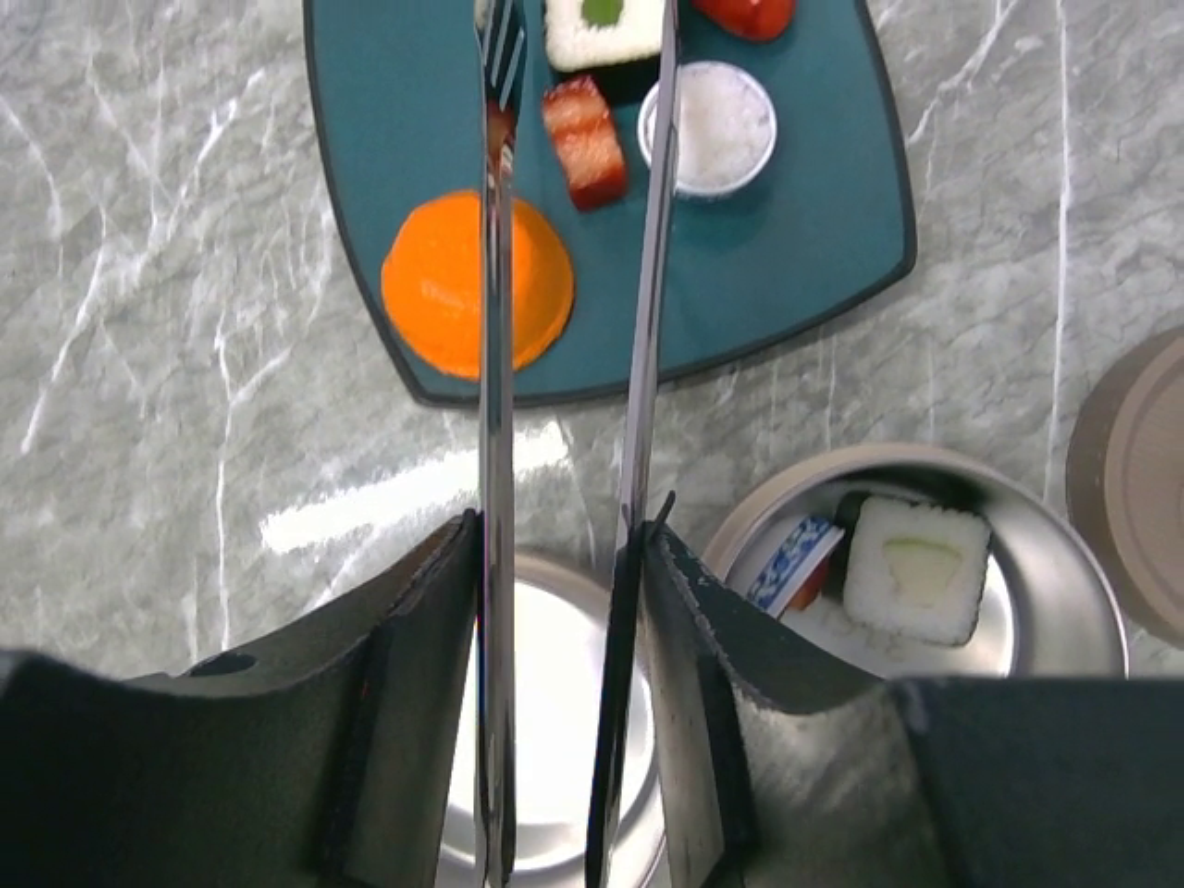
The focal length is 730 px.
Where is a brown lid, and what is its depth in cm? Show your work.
Pixel: (1123, 481)
Edges: (1125, 356), (1125, 607)
Apparent span = 607 − 356 = 251 px
Physical span ≈ 8.2 cm
Distance = focal length × physical span ÷ apparent span = 730 × 8.2 ÷ 251 = 23.8 cm
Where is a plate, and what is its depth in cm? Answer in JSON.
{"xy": [779, 258], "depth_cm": 23.7}
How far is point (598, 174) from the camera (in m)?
0.228
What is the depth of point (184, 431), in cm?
26.5
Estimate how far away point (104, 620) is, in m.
0.263
